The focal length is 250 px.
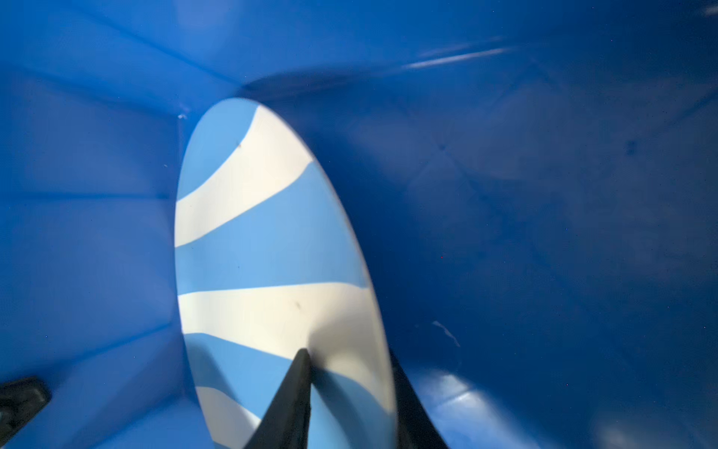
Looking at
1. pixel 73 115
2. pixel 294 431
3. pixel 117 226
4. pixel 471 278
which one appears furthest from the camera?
pixel 117 226

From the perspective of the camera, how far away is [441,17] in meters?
0.07

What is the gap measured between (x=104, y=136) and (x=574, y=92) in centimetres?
22.7

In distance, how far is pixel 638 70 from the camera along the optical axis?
6.5 cm

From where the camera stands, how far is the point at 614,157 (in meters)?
0.07

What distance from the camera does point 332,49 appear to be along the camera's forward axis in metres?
0.09

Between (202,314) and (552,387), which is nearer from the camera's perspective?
(552,387)

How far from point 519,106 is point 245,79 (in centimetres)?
10.6

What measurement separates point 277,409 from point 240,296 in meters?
0.08

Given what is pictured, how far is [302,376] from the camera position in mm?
78

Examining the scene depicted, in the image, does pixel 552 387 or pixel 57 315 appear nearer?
pixel 552 387

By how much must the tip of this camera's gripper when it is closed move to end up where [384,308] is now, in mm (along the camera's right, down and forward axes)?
(18, -15, 13)

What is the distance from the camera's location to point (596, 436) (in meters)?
0.07

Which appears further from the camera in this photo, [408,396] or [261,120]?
[261,120]

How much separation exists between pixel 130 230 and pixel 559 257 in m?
0.23

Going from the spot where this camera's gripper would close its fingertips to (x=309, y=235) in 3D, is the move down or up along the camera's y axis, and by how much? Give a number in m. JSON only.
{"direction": "up", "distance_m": 0.045}

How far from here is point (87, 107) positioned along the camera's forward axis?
0.473ft

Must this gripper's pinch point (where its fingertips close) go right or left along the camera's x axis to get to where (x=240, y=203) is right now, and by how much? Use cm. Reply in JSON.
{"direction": "left", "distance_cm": 5.1}

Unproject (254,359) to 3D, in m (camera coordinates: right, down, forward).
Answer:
(-0.047, 0.069, 0.132)

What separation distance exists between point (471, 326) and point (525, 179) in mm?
51

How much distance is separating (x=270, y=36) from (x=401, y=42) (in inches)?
1.65

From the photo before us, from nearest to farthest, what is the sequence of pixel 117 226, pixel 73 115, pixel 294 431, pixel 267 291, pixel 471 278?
1. pixel 294 431
2. pixel 471 278
3. pixel 267 291
4. pixel 73 115
5. pixel 117 226

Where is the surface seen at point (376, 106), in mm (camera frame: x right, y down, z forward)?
(13, -42, 100)

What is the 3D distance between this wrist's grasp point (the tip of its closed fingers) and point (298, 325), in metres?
0.02

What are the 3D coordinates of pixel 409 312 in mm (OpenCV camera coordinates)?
(26, 36, 102)

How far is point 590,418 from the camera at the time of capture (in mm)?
76

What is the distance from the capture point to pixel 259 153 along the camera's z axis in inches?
4.12
